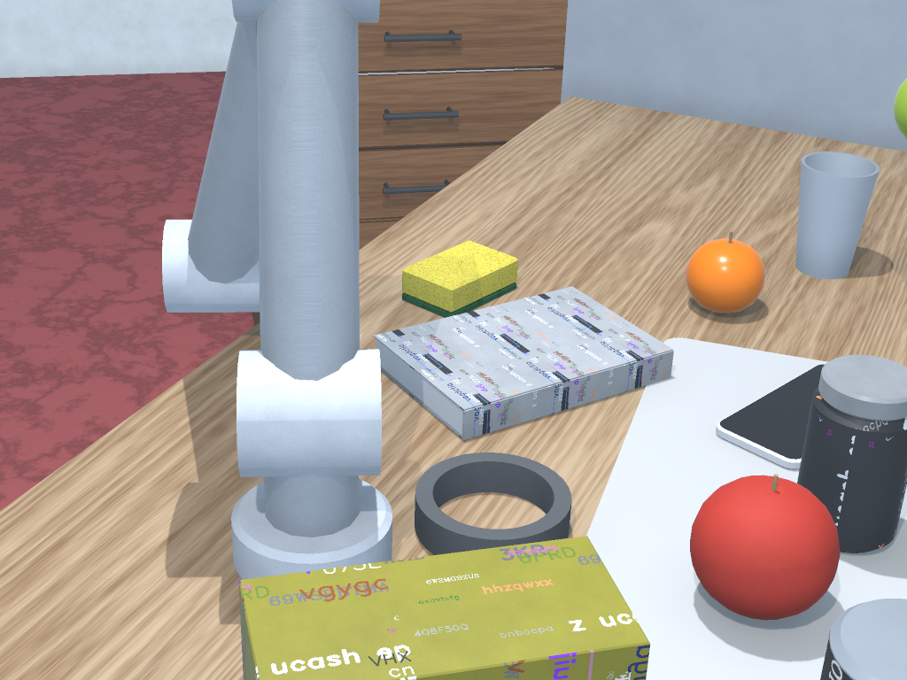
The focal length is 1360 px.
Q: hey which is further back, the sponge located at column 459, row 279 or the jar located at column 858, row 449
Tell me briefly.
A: Farther: the sponge
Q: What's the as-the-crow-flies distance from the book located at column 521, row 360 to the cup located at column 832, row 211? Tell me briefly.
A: Roughly 35.4cm in a straight line.
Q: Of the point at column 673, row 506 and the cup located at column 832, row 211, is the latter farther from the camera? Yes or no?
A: yes
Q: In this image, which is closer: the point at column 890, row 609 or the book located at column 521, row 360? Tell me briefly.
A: The point at column 890, row 609.
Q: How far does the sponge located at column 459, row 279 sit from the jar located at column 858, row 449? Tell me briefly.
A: Approximately 40.9cm.
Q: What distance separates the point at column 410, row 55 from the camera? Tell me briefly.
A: Its depth is about 225.6cm.
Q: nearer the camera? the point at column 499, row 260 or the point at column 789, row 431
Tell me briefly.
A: It looks like the point at column 789, row 431 is nearer.
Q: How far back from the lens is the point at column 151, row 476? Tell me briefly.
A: 89.5cm or so.
